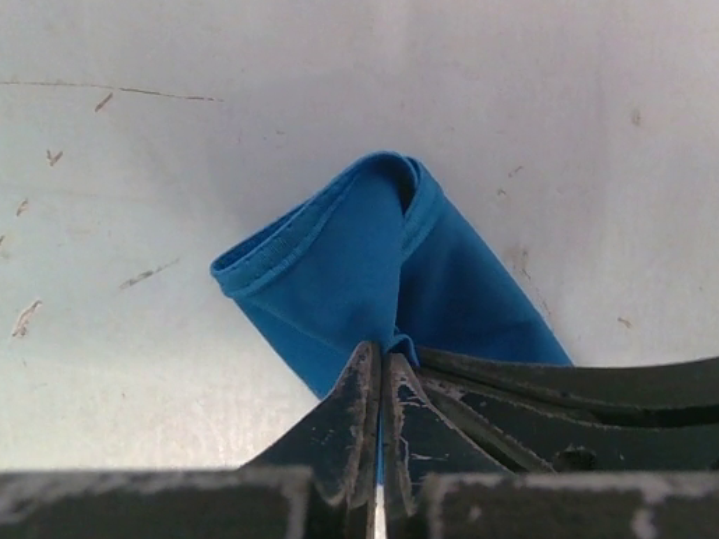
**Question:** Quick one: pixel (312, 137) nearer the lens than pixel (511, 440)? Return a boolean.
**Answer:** False

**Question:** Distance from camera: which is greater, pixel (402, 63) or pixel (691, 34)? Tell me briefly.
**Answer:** Pixel (691, 34) is further.

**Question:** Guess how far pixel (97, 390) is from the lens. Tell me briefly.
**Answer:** Roughly 17.0 centimetres from the viewpoint.

